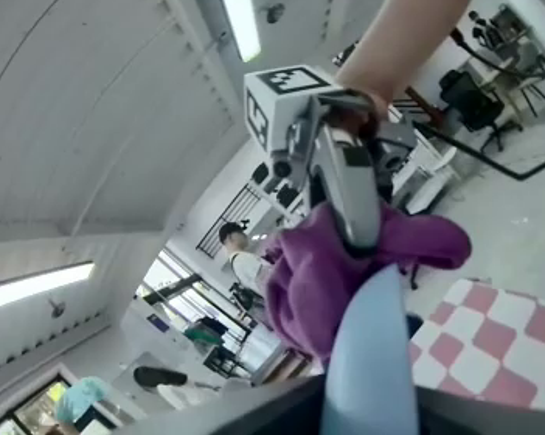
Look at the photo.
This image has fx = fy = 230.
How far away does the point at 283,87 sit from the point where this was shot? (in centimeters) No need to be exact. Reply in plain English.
Measured from the camera, the point at 283,87 is 19 cm away.
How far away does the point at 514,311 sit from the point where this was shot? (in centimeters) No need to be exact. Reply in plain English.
Measured from the camera, the point at 514,311 is 27 cm away.
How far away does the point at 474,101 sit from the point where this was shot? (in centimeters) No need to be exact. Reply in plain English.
Measured from the camera, the point at 474,101 is 210 cm away.
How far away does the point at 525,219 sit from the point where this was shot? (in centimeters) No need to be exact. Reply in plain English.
Measured from the camera, the point at 525,219 is 108 cm away.
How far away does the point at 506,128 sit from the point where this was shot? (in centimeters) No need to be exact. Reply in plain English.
Measured from the camera, the point at 506,128 is 190 cm away.
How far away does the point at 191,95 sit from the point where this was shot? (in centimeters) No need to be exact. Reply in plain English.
Measured from the camera, the point at 191,95 is 254 cm away.
